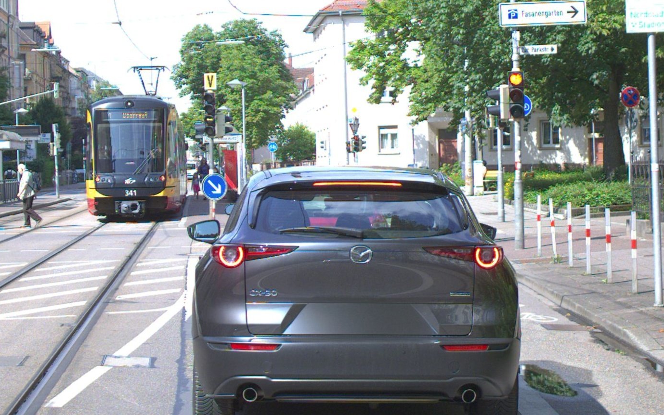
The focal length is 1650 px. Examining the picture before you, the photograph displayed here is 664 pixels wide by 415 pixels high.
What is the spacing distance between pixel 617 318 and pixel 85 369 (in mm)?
6204

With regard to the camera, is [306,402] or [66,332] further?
[66,332]

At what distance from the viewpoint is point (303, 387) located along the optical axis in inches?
330

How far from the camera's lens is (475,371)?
8417mm

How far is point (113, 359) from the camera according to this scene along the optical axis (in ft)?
42.7

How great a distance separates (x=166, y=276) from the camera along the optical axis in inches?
878

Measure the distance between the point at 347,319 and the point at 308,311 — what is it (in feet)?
0.70

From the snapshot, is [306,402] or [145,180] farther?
[145,180]

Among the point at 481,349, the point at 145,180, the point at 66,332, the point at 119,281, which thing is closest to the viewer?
the point at 481,349

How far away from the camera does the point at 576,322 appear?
16.7 m

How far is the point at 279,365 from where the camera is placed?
8.42 m

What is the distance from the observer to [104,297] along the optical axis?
1918 cm

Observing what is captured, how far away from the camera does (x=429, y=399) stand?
8.48 metres

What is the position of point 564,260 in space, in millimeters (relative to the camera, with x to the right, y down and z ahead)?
(3403, 771, 24179)

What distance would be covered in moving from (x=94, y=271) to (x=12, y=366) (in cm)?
1131

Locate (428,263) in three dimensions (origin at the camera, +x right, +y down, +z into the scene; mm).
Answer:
(499, 284, 8506)

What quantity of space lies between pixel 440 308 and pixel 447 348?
0.21m

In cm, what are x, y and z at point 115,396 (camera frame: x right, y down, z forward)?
(-144, 125, 1095)

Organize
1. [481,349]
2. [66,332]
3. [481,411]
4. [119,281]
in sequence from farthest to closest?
[119,281], [66,332], [481,411], [481,349]

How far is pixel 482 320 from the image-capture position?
336 inches

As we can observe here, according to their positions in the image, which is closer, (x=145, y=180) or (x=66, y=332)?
(x=66, y=332)

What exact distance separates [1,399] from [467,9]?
3888cm

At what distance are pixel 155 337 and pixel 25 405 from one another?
4239 mm
